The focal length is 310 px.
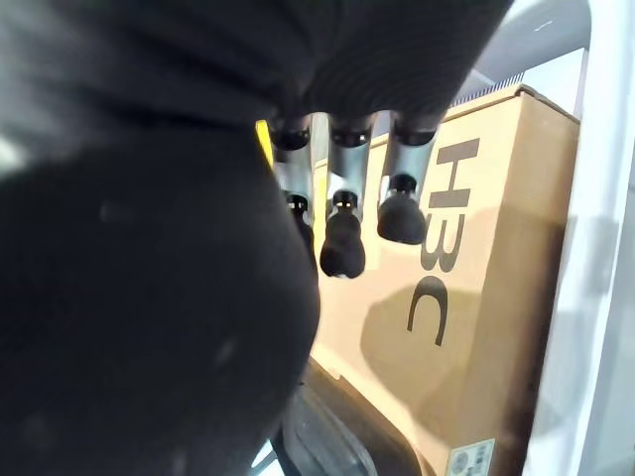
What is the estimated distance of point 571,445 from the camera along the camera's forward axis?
24.0 centimetres

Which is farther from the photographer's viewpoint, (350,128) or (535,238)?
(535,238)

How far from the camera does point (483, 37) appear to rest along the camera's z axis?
0.070m

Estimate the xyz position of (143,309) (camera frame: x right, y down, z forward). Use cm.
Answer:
(-3.1, 1.1, 6.2)

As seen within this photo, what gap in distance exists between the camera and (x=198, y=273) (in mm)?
66

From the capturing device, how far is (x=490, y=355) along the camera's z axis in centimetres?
24.6

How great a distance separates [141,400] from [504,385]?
28.4cm

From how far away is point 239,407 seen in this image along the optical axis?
0.078 m

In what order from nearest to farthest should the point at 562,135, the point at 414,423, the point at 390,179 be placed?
the point at 390,179
the point at 562,135
the point at 414,423

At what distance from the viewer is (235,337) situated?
0.236ft

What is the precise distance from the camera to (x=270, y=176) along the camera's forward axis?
0.068m

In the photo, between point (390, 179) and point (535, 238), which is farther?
point (535, 238)

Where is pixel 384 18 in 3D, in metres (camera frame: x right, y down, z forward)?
(0.016, -0.047, 0.062)

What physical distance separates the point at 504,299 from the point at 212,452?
0.798 feet

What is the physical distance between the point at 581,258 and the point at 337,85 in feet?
0.845

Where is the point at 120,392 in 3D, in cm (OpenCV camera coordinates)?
(-3.5, 2.7, 6.1)

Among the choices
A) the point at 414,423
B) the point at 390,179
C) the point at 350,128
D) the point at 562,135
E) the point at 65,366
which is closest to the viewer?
the point at 65,366

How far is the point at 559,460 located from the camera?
0.243 metres

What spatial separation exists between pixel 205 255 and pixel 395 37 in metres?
0.061

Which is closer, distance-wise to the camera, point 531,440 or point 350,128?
point 350,128

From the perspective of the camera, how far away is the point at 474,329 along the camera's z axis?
0.791 ft

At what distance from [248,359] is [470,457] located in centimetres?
27.1

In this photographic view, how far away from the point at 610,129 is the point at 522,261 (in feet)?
0.363
